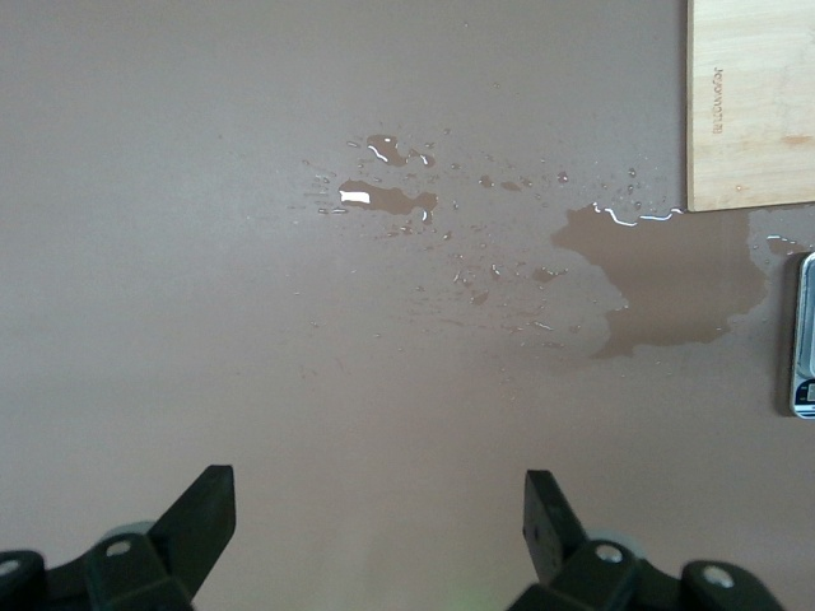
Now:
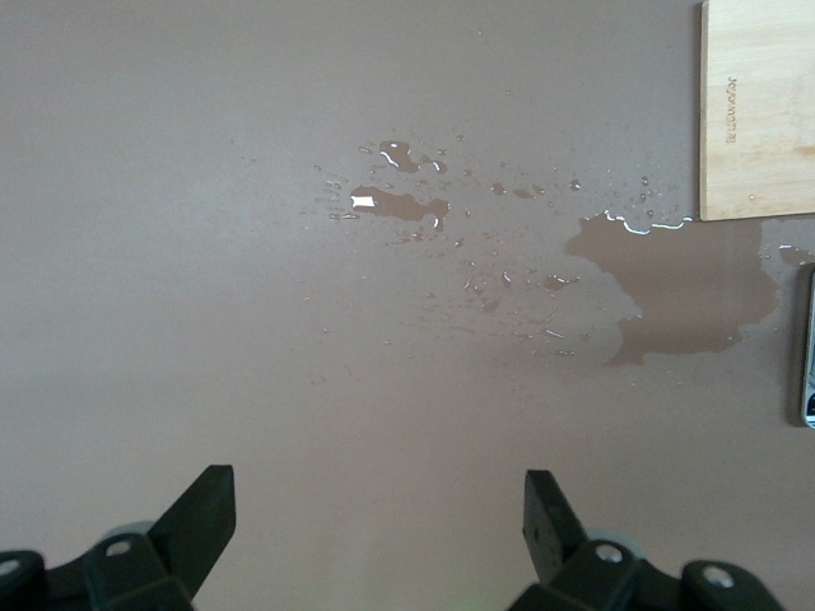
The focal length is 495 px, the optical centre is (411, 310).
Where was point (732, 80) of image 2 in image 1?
[718, 71]
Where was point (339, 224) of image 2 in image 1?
[328, 218]
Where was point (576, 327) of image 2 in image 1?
[565, 319]
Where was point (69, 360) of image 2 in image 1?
[62, 357]
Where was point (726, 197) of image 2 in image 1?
[713, 188]
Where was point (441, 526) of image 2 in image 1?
[433, 518]
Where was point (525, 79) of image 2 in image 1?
[511, 72]
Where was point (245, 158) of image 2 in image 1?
[233, 153]
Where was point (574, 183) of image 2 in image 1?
[562, 176]
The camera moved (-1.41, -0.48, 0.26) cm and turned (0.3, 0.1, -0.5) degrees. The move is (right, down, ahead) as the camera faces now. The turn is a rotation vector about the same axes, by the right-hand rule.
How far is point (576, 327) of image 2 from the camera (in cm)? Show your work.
In image 1: (565, 319)
Lens distortion: small
With the camera's turn undone = (565, 319) rotated by (-0.3, -0.1, 0.5) degrees = (564, 323)
Disparity in x = 564 − 576 = -12 px
Pixels from centre = 564 − 411 = 153 px
Depth = (focal length × move right − pixels from centre × move ahead) / disparity = (495 × (-1.41) − 153 × 0.26) / (-12) = (-697.95 − 39.78) / (-12) = -737.73 / (-12) = 61.5 cm
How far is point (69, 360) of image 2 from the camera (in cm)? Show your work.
In image 1: (62, 357)
Lens distortion: small
With the camera's turn undone = (62, 357) rotated by (-0.3, -0.1, 0.5) degrees = (60, 357)
Disparity in x = 60 − 69 = -9 px, too small to triangulate
Depth ≈ 64.1 cm
